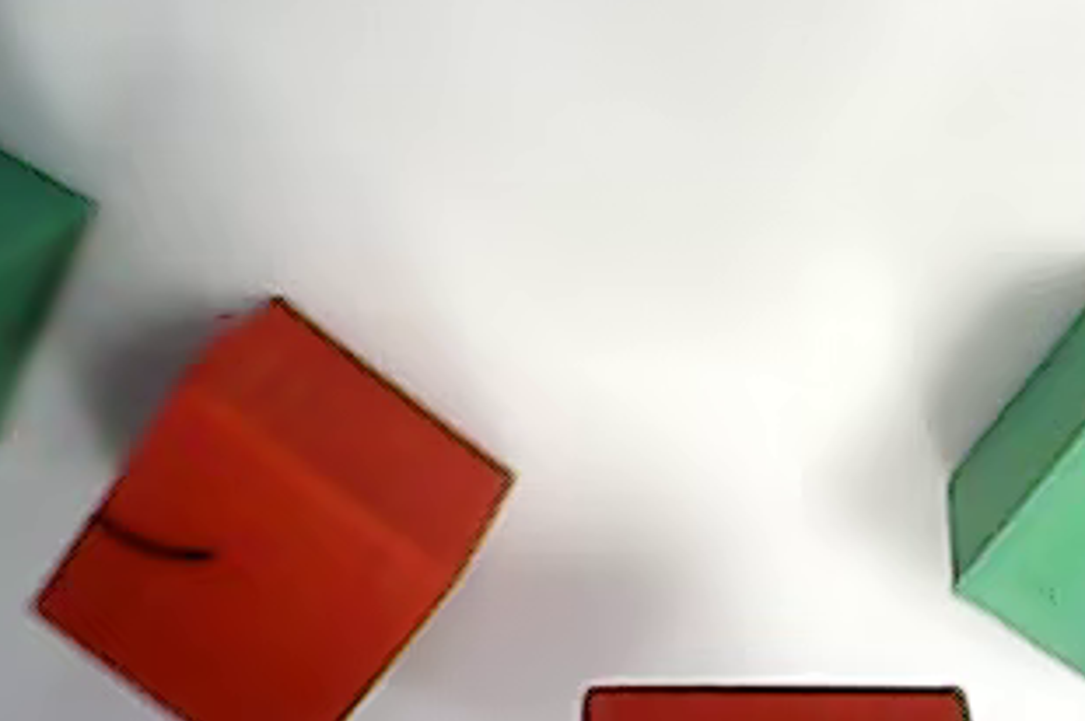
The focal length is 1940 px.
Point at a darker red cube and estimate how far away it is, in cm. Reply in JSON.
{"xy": [292, 516], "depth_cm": 11.9}
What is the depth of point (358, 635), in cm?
12.2
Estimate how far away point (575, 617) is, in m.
0.139
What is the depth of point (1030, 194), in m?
0.124
